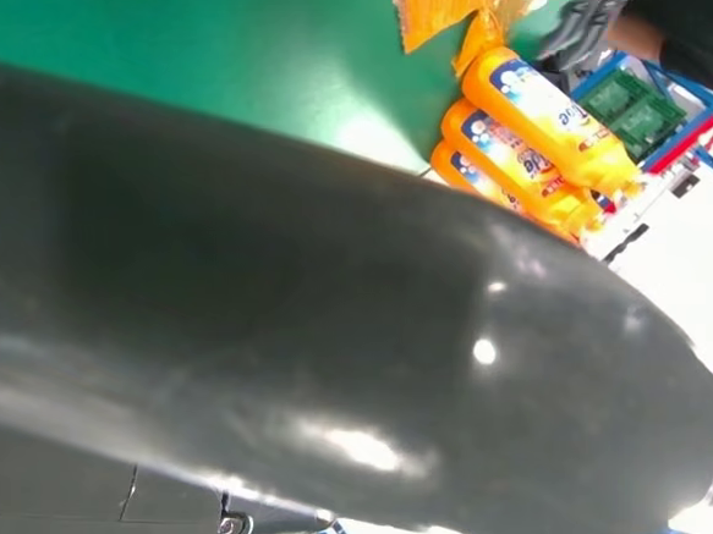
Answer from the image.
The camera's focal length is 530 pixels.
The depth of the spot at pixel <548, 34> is 32.2 inches.
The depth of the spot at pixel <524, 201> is 28.7 inches.
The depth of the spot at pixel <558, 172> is 27.9 inches.
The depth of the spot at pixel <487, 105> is 28.1 inches.
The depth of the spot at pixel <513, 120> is 27.5 inches.
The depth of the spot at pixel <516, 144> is 28.6 inches.
